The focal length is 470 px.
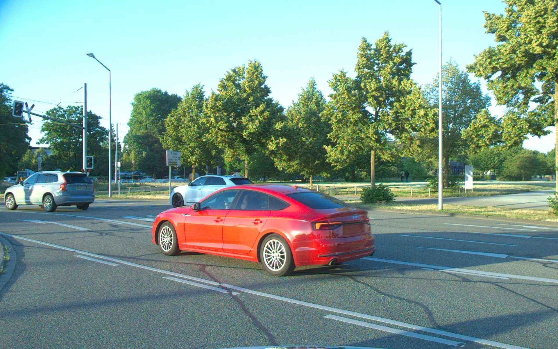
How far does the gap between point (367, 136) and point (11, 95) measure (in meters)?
51.3

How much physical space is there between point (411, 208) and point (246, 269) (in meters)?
16.4

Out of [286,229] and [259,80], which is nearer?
[286,229]

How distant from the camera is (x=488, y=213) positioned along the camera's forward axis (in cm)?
1955

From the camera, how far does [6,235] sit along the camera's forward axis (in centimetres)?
1211

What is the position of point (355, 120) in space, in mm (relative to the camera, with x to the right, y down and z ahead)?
(4045, -2703, 26249)

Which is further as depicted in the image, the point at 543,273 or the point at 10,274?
the point at 543,273

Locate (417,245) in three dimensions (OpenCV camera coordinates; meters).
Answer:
(3.18, 1.66, 11.12)

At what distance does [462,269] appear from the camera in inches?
318

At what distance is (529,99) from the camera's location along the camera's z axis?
20474 mm

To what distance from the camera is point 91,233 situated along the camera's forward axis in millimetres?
12615

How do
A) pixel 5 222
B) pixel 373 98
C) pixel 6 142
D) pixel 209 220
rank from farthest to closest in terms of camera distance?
pixel 6 142
pixel 373 98
pixel 5 222
pixel 209 220

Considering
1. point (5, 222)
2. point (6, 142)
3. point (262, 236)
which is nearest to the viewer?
point (262, 236)

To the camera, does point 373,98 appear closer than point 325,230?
No

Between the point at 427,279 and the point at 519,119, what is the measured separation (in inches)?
624

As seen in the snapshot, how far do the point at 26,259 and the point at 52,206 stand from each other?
13261 millimetres

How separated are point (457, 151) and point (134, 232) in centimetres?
2610

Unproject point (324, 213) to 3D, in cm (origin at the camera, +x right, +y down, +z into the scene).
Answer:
(61, 60, 705)

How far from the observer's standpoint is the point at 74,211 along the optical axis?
69.7 feet

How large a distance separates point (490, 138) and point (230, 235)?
16.5 meters

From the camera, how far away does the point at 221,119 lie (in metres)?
31.2

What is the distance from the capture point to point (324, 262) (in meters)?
6.83

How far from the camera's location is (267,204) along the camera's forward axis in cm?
791
